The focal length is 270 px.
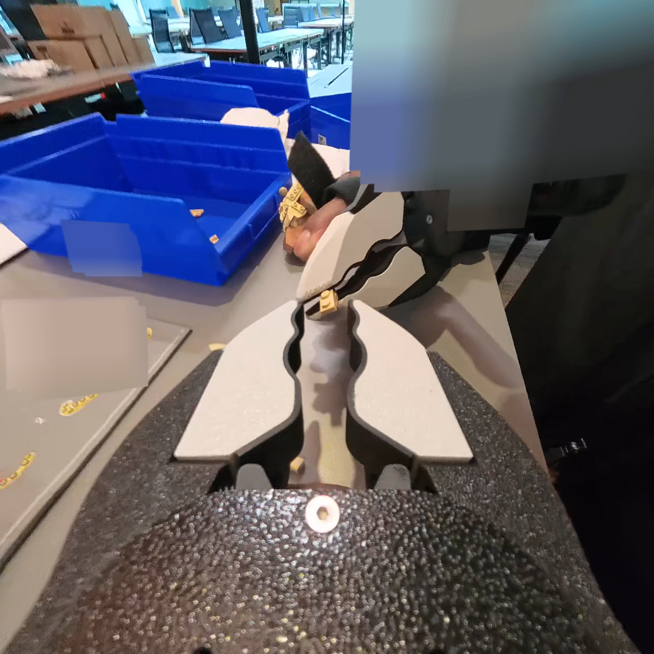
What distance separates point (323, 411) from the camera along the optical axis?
0.695ft

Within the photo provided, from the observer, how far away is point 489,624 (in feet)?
0.124

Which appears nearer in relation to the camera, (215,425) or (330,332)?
(215,425)

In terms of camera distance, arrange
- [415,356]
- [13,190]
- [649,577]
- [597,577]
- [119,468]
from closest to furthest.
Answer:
[119,468] < [415,356] < [649,577] < [597,577] < [13,190]

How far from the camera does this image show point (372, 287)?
0.166m

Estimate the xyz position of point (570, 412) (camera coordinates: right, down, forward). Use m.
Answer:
(0.167, 0.059, 0.189)

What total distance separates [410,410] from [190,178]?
48.7 cm

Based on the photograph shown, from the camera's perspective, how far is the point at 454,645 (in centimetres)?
3.6

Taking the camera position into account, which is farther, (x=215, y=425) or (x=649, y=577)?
(x=649, y=577)

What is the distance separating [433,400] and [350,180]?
5.95 inches

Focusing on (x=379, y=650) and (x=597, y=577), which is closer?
(x=379, y=650)

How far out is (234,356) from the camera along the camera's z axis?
0.091 metres

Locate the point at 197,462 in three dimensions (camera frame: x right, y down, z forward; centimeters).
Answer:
(-2.9, 3.0, 6.1)

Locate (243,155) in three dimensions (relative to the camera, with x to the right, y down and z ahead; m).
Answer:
(-0.116, -0.237, 0.378)

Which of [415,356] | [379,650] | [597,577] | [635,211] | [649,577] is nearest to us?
[379,650]

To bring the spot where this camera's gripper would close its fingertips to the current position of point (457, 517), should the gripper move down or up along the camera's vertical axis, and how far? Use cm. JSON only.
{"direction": "down", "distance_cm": 4.5}

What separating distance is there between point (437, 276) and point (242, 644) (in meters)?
0.206

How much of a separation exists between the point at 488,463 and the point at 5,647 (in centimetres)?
23.9

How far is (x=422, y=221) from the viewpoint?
182 mm

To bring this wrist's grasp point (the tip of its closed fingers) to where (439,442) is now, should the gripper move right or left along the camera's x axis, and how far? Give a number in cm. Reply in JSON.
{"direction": "right", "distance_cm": 2.8}

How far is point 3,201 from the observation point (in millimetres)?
277

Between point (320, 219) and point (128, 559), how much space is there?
16.3cm

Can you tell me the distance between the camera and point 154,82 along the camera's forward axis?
20.58 inches

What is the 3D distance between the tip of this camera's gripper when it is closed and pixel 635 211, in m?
0.212

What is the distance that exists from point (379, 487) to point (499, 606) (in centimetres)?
2.3

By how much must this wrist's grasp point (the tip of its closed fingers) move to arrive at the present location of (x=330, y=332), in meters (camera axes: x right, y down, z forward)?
(0.005, 0.016, 0.121)

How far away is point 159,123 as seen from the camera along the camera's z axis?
1.240 ft
